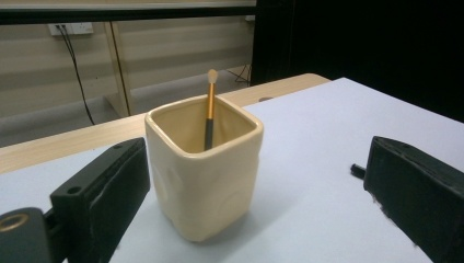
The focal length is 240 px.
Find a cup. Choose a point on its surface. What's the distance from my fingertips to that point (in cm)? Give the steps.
Where the fingertips would meet: pixel (252, 147), depth ≈ 11.4 cm
Cup: pixel (203, 169), depth ≈ 16.8 cm
Ahead = object depth − fingertip depth = 16.8 − 11.4 = 5.4 cm
Right of the fingertips ≈ -3.0 cm
Down from the fingertips ≈ 1.9 cm
Total distance = √(ahead² + right² + down²) = √(5.4² + (-3.0)² + 1.9²) = 6.5 cm
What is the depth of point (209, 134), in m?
0.23
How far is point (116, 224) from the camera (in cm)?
7.0
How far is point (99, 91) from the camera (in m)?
1.31
